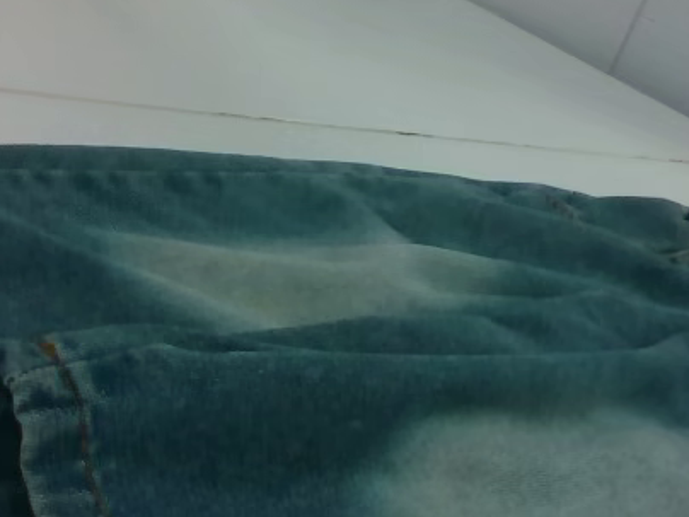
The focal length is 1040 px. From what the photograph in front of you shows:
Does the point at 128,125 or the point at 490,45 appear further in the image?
the point at 490,45

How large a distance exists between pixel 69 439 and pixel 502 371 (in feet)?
0.501

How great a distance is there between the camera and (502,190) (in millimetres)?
579

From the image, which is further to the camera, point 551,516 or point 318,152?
point 318,152

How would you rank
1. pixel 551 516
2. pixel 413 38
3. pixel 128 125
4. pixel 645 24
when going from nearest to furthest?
pixel 551 516 → pixel 128 125 → pixel 413 38 → pixel 645 24

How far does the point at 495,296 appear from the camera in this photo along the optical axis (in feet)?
1.404

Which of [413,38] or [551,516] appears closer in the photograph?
[551,516]

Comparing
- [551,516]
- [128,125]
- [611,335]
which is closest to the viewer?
[551,516]

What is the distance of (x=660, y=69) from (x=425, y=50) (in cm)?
31.8

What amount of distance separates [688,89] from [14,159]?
85.6cm

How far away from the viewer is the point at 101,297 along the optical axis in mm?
340

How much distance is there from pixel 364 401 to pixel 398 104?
1.524 feet

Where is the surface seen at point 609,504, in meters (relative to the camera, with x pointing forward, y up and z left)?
(0.325, -0.076, -0.081)

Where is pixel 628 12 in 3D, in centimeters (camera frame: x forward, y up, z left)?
(116.8, 26.1, -30.1)

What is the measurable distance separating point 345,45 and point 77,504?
26.20 inches

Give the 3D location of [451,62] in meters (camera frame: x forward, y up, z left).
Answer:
(0.937, 0.171, -0.092)

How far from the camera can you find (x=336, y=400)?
0.963ft

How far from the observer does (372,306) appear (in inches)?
15.36

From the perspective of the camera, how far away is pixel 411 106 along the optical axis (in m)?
0.747

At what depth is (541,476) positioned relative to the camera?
0.323 meters

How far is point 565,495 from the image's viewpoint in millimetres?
320

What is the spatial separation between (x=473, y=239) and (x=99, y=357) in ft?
0.914

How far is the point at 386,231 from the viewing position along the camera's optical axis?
48.0 centimetres
